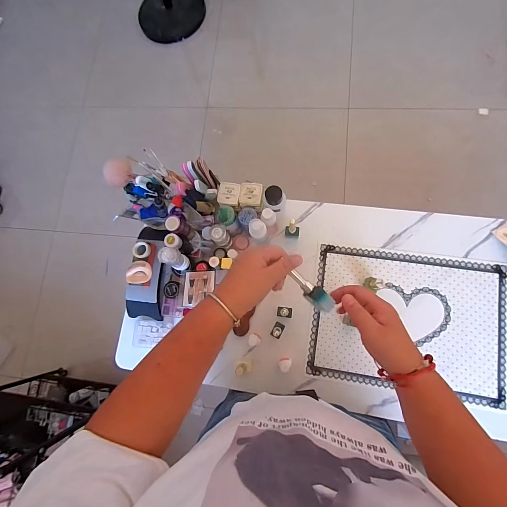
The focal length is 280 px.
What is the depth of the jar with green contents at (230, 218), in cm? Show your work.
Opposite edges: (223, 205), (232, 236)
Actual size ≈ 7.3 cm
Size in the image = √((232 - 223)² + (236 - 205)²) = 32 px
Depth = focal length × actual size / size in the image = 280 × 7.3 / 32 = 63.9 cm
